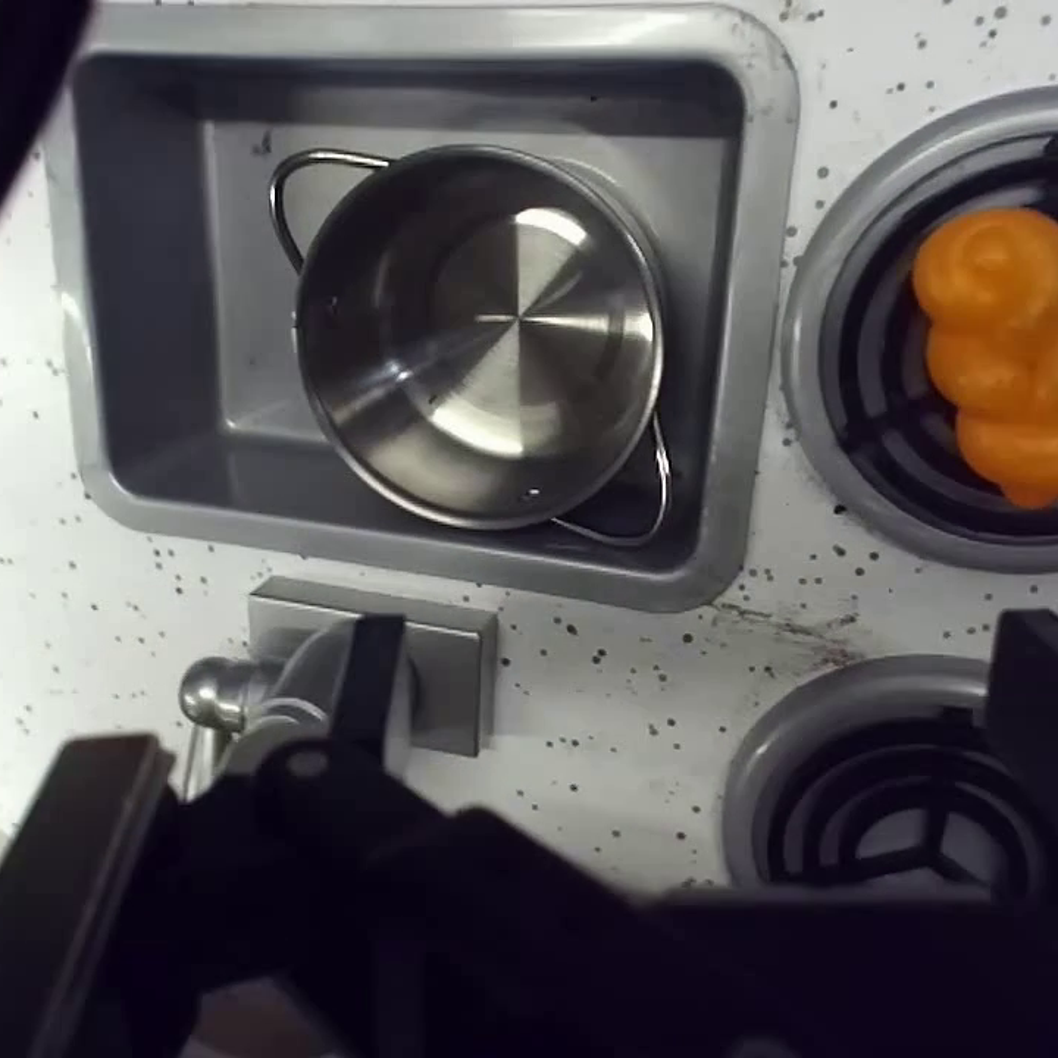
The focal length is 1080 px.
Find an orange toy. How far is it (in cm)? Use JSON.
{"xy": [1013, 347], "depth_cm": 26.5}
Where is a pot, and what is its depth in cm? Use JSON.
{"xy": [478, 321], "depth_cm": 38.1}
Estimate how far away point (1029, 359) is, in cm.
26.6
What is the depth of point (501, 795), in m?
0.410
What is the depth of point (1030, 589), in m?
0.323
